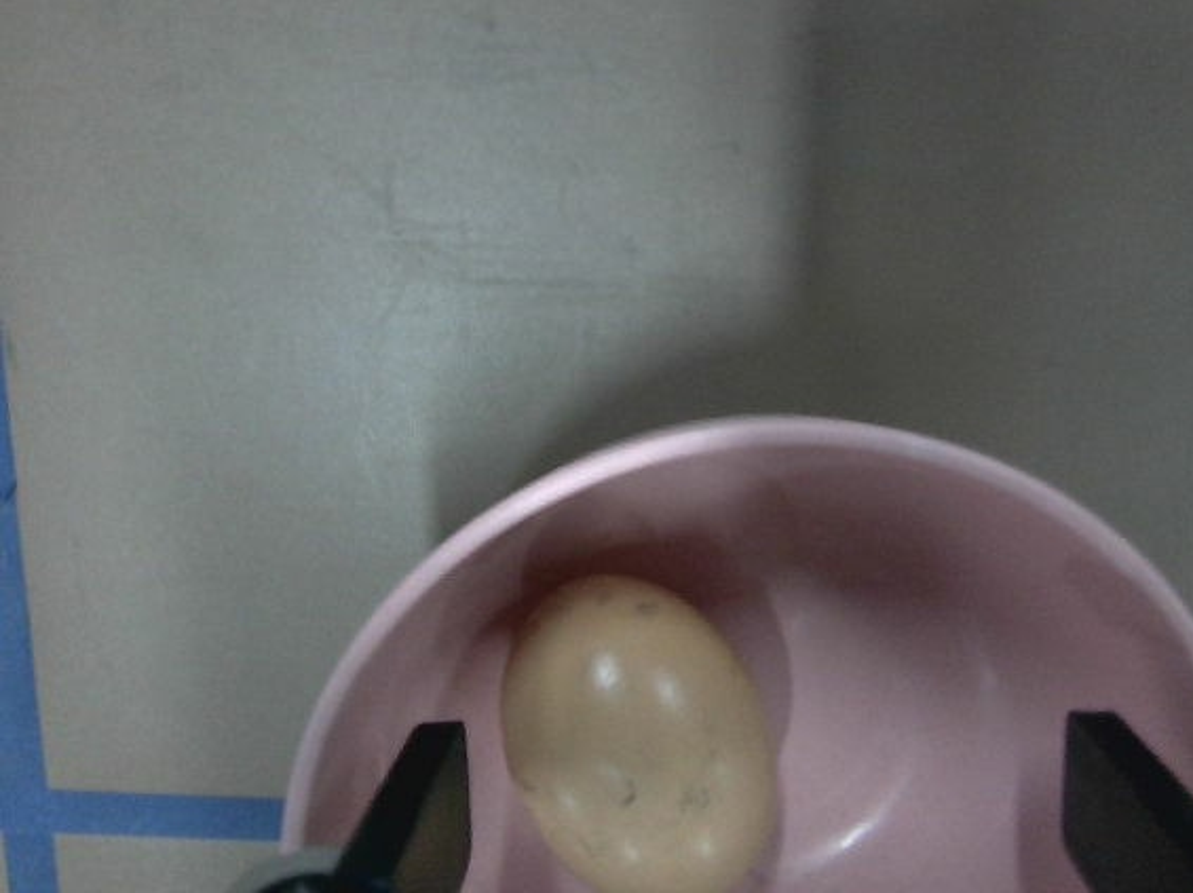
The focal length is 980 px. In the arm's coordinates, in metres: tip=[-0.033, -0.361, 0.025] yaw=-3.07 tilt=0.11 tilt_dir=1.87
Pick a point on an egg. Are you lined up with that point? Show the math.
Egg: at (636, 733)
Where the gripper would land: (757, 740)
Error right in the picture ~ -0.020 m
Error up in the picture ~ 0.006 m
Picture right, in the arm's axes = (cos(yaw), sin(yaw)) = (cos(-3.07), sin(-3.07)) = (-0.997, -0.072)
Picture up, in the arm's axes = (-sin(yaw), cos(yaw)) = (0.072, -0.997)
Move = error right * picture right + error up * picture up = -0.020 * (-0.997, -0.072) + 0.006 * (0.072, -0.997) = (0.020, -0.005) m
Goal = tip + move = (-0.033, -0.361) + (0.020, -0.005) = (-0.013, -0.366) m
Distance to move = sqrt(0.020**2 + (-0.005)**2) = 0.021 m
Lined up (within 0.02 m)? 0.021 >= 0.02, so no
